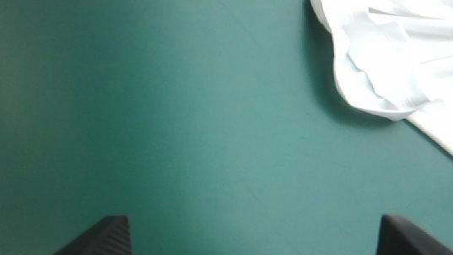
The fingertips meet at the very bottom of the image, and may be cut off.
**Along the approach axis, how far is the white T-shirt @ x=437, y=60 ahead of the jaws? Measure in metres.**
roughly 0.302 metres

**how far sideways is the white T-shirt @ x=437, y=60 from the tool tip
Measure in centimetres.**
right 17.9 centimetres

